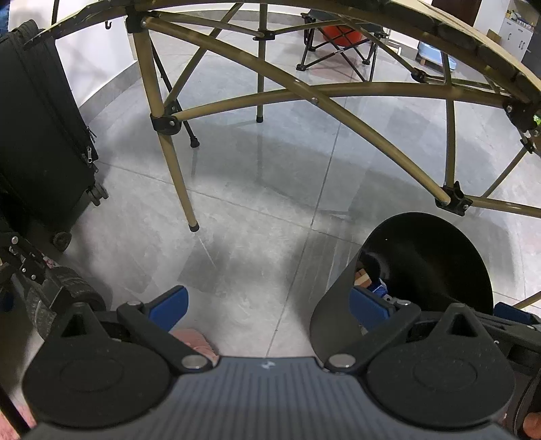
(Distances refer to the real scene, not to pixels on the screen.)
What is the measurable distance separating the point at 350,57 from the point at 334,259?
1.189 metres

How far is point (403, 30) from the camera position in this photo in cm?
12.1

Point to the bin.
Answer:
(440,257)

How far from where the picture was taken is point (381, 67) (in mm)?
1088

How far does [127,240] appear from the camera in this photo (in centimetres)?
54.1

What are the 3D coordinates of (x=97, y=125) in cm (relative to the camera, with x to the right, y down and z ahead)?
(-68.2, -39.8, 76.9)

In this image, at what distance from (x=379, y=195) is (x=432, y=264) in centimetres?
33.5

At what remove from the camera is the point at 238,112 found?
2.569 ft

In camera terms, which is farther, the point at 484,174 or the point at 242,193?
the point at 484,174

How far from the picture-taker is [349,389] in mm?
48

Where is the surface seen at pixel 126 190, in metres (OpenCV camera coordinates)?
(-0.396, -0.100, 0.614)

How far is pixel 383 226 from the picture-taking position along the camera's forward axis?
0.279 m

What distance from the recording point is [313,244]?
557 mm

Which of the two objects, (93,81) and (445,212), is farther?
(93,81)

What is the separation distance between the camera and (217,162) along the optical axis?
2.186 feet

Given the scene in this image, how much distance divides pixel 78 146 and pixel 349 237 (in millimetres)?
674

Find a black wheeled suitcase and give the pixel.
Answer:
[41, 135]

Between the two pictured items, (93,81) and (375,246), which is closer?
(375,246)

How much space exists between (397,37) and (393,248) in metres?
1.669
